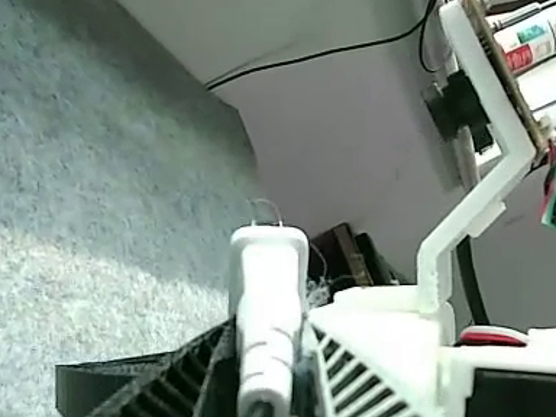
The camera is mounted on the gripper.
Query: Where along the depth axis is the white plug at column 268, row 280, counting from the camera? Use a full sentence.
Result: From the lens, the white plug at column 268, row 280 is about 4.9 in away.
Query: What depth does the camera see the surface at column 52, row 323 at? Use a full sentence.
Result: From the viewpoint of this photo, the surface at column 52, row 323 is 10.3 in away.
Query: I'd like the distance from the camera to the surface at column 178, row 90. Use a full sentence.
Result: The camera depth at the surface at column 178, row 90 is 22.3 in.
